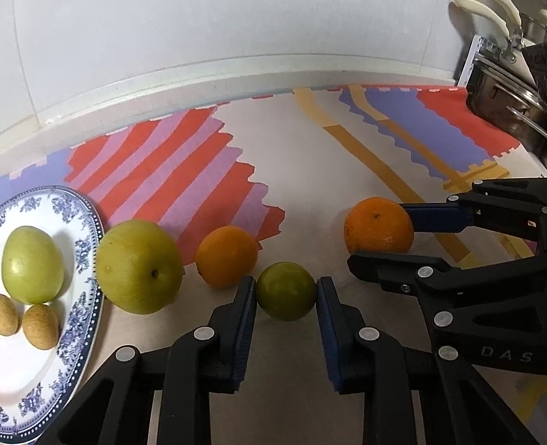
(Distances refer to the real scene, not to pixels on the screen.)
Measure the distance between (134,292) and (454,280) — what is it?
137 mm

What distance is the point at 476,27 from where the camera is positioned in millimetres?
322

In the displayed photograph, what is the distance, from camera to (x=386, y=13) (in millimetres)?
268

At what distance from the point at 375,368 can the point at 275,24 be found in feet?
1.062

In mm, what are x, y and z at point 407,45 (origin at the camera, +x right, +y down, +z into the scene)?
(218, -291, 324)

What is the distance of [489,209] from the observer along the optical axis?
0.112 meters

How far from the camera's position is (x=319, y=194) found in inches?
7.95

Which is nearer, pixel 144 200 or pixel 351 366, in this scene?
pixel 351 366

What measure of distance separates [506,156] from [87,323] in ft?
1.771

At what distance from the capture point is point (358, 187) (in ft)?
0.693

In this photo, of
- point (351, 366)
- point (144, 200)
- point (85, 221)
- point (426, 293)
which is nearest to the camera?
point (351, 366)

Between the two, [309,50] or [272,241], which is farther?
[309,50]

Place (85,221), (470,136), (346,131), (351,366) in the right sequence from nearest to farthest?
(351,366)
(85,221)
(346,131)
(470,136)

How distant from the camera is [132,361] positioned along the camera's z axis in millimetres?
62

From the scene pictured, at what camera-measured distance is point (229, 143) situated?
0.790 ft

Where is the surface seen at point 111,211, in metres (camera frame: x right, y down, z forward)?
(-0.127, -0.008, 0.180)

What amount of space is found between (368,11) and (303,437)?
0.438m

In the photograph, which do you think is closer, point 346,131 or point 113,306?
point 113,306

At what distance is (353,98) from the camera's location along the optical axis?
325 millimetres

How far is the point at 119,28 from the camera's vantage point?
17.5cm

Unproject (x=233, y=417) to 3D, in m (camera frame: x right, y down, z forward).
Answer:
(-0.020, 0.092, 0.101)

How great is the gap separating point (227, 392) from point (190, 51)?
0.967ft

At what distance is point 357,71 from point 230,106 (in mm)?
189
